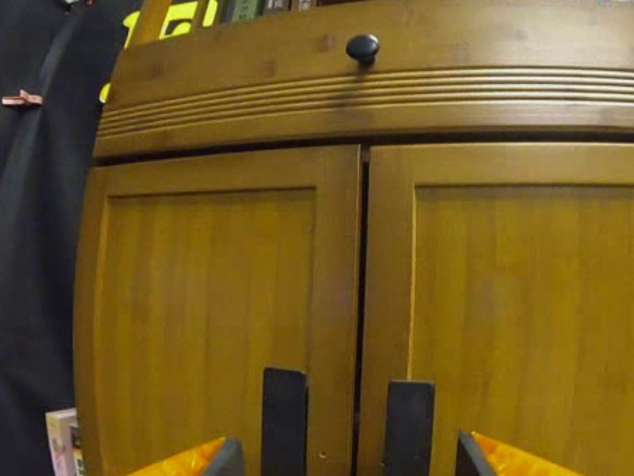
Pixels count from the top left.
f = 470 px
How far does the shoe cabinet at pixel [403, 338] sit from the surface at [604, 46]?
A: 19.6 cm B: 30.0 cm

B: 30.0 cm

Where along the depth axis is the shoe cabinet at pixel [403, 338], counting from the camera?
A: 41.9 cm B: 20.8 cm C: 29.5 cm D: 59.4 cm

C: 29.5 cm

Need depth of the surface at [587, 191] from the camera.
A: 26.8 cm B: 18.0 cm C: 40.1 cm

A: 26.8 cm

Work out how far the surface at [381, 284] is from the camera's viewpoint.
A: 11.0 cm B: 18.4 cm C: 30.7 cm D: 6.6 cm

C: 30.7 cm

Compute the depth of the surface at [604, 46] in camera coordinates.
A: 27.9 cm B: 14.2 cm C: 7.3 cm

A: 27.9 cm

In this picture, how far from the camera is the surface at [184, 181]?
A: 36.8 cm B: 61.0 cm

A: 36.8 cm

